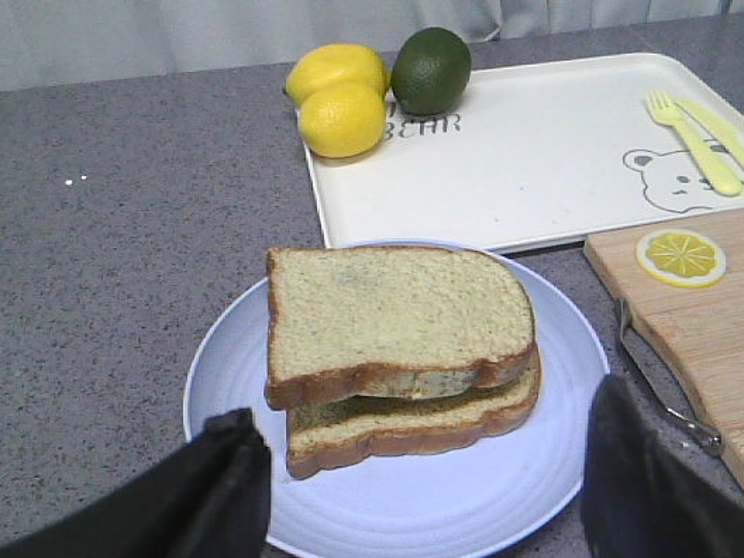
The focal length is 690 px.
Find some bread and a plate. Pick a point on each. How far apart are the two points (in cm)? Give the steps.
Bread: pixel (409, 323), depth ≈ 35.6 cm
Plate: pixel (398, 515), depth ≈ 33.8 cm
Difference across the image ≈ 9.3 cm
Depth difference = 35.6 - 33.8 = 1.8 cm
Total distance = √(difference across the image² + depth difference²) = √(9.3² + 1.8²) = 9.5 cm
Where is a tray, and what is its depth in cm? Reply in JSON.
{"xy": [550, 154], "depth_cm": 58.5}
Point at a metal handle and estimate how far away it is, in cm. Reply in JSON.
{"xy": [703, 433], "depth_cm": 36.6}
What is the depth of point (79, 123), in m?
0.626
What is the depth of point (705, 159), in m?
0.564
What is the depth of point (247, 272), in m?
0.478
